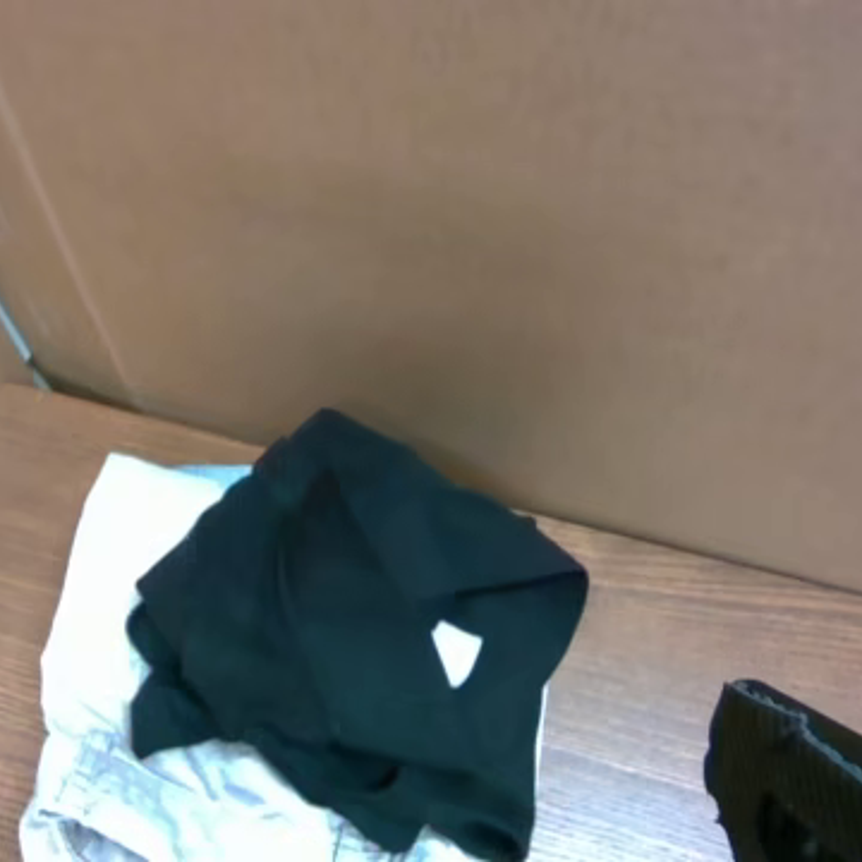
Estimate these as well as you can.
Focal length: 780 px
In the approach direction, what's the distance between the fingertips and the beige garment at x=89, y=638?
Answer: 26.6 cm
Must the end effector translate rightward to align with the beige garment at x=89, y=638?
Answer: No
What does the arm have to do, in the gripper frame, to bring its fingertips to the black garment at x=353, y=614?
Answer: 0.6 cm right / 17.2 cm down / 22.9 cm forward
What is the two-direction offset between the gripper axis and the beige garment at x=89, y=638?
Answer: 14.0 cm left / 21.9 cm down
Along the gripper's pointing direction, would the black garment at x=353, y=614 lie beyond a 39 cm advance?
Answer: No
